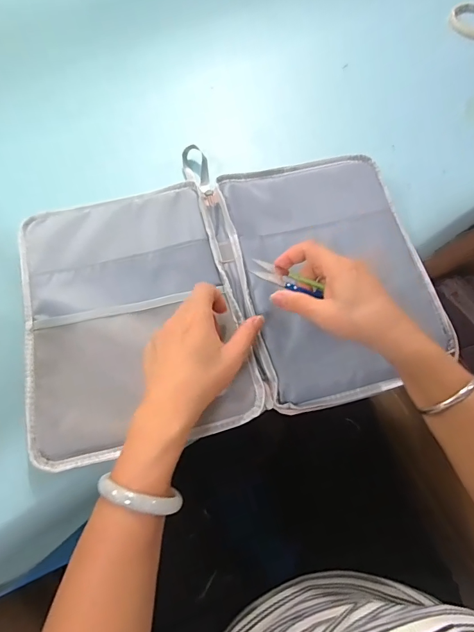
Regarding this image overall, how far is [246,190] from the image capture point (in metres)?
0.459

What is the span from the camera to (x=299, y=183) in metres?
0.479

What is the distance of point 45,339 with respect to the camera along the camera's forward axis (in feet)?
1.282

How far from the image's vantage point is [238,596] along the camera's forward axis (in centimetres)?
52.7

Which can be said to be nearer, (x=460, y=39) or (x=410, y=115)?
(x=410, y=115)

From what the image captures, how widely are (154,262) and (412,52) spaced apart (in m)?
0.557

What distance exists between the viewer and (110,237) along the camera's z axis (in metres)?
0.442

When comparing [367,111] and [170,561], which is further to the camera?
[367,111]

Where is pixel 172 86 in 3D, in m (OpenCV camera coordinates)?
(-0.121, -0.429, 0.719)

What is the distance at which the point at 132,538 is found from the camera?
0.907 feet

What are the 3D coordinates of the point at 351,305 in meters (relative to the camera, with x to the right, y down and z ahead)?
(0.100, -0.010, 0.340)

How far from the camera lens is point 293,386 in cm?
40.3

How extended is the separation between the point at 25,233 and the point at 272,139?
0.423m

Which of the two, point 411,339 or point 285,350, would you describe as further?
point 285,350

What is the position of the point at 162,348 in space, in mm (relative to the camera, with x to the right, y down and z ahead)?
(-64, 28, 336)

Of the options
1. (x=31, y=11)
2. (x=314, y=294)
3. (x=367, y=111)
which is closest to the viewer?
(x=314, y=294)

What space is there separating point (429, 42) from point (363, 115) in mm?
200

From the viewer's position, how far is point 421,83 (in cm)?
59.2

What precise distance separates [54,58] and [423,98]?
0.626 metres

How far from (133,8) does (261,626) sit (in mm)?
966

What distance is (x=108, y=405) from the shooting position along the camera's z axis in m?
0.377

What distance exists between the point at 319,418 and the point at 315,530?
0.532 ft

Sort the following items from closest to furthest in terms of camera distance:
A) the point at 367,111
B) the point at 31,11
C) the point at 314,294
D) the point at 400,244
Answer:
the point at 314,294, the point at 400,244, the point at 367,111, the point at 31,11
